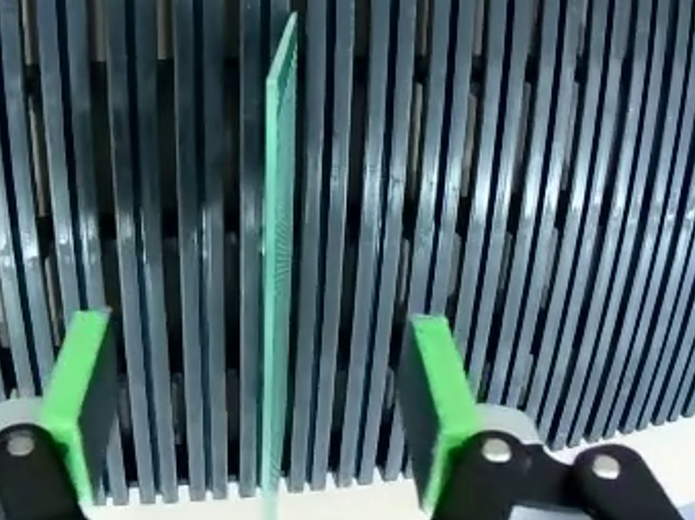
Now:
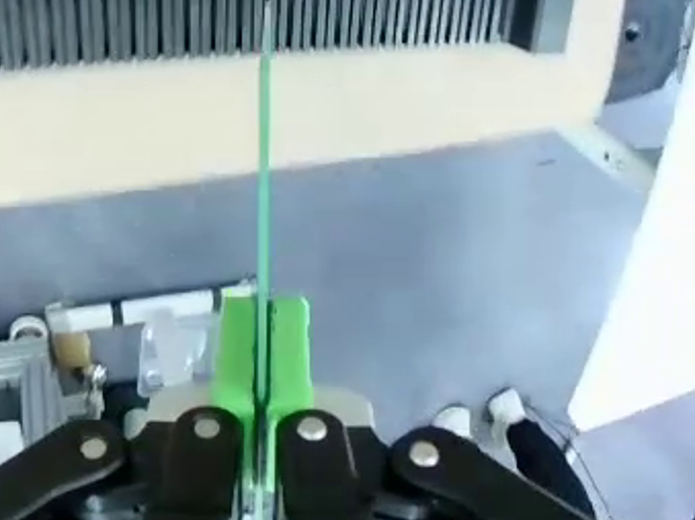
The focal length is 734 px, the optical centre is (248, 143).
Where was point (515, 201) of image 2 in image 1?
hidden
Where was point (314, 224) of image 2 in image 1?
hidden
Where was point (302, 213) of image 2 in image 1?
hidden
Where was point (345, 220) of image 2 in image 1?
hidden
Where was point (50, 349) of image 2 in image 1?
out of view
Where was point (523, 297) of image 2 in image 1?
hidden
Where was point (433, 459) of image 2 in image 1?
on the gripper
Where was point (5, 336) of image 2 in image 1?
out of view
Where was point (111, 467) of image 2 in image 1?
on the gripper
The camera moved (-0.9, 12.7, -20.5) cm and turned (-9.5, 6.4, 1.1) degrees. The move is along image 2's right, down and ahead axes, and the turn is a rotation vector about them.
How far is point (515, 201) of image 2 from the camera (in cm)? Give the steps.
Same point in image 1: hidden, so can't triangulate
Estimated depth ≈ 180.6 cm
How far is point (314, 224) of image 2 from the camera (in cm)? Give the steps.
Same point in image 1: hidden, so can't triangulate
Estimated depth ≈ 167.9 cm
